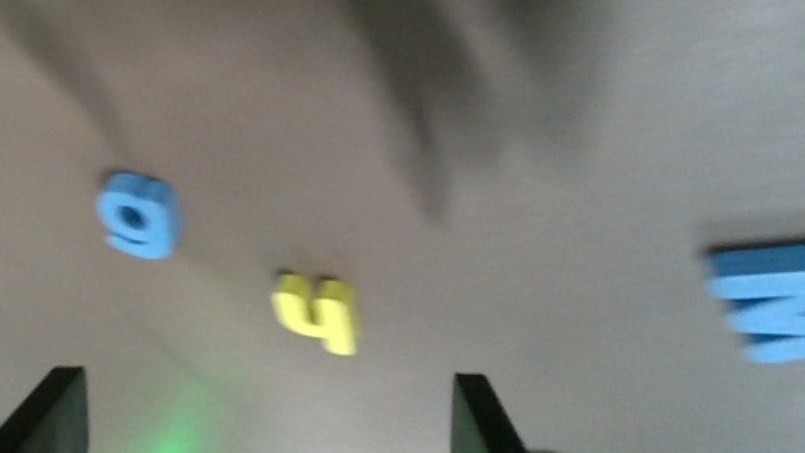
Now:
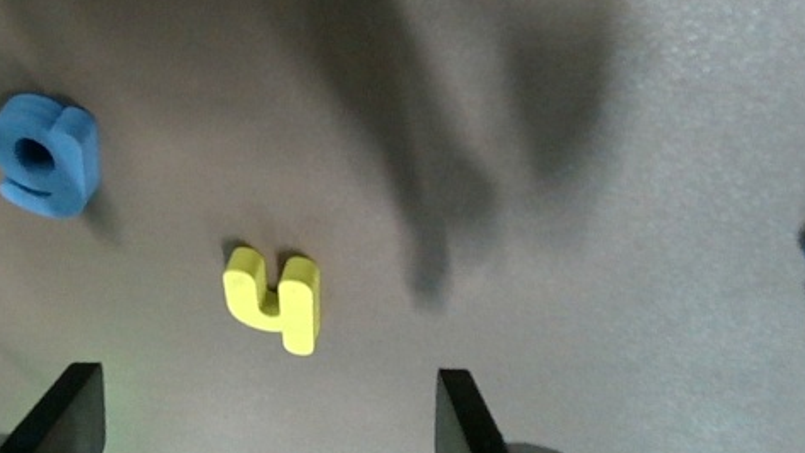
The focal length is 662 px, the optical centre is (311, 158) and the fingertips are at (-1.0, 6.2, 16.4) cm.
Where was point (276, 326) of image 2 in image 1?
[322, 333]
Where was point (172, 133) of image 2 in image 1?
[229, 196]
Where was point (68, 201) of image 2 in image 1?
[161, 247]
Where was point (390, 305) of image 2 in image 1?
[409, 313]
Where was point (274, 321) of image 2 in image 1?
[320, 329]
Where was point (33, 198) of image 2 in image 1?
[135, 245]
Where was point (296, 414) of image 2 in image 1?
[350, 404]
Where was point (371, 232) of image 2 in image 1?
[388, 255]
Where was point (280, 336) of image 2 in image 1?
[327, 340]
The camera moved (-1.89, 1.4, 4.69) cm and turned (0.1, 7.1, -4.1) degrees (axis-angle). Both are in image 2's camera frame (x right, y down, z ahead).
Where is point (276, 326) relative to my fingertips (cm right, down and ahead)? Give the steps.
In image 1: (322, 333)
Lens distortion: small
With the camera's turn undone = (322, 333) rotated by (-0.1, -7.1, 4.1) degrees = (227, 333)
Shift in x = 227 − 276 = -49 px
Pixels from centre = 227 − 311 = -84 px
Depth = (focal length × move right − pixels from centre × move ahead) / shift = (662 × (-1.89) − (-84) × 4.69) / (-49) = (-1251.18 − (-393.96)) / (-49) = -857.22 / (-49) = 17.5 cm
Right of the camera = (x − centre x) × depth / focal length = (276 − 311) × 17.5 / 662 = -0.9 cm
Down from the camera = (y − centre y) × depth / focal length = (326 − 158) × 17.5 / 662 = 4.4 cm
From the fingertips = (right, down, depth) − fingertips = (-0.9, 4.4, 17.5) − (-1.0, 6.2, 16.4) = (0.1, -1.8, 1.1) cm
Between the fingers? maybe
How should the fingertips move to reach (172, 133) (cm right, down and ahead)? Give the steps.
In image 1: (229, 196)
Lens distortion: small
With the camera's turn undone = (229, 196) rotated by (-0.1, -7.1, 4.1) degrees = (141, 189)
Shift in y = 189 − 133 = 56 px
Pixels from centre = 189 − 158 = 31 px
Depth = (focal length × move down − pixels from centre × move ahead) / shift = (662 × 1.4 − 31 × 4.69) / 56 = (926.8 − 145.39) / 56 = 781.41 / 56 = 14.0 cm
Right of the camera = (x − centre x) × depth / focal length = (172 − 311) × 14.0 / 662 = -2.9 cm
Down from the camera = (y − centre y) × depth / focal length = (133 − 158) × 14.0 / 662 = -0.5 cm
From the fingertips = (right, down, depth) − fingertips = (-2.9, -0.5, 14.0) − (-1.0, 6.2, 16.4) = (-1.9, -6.7, -2.4) cm
Between the fingers? no
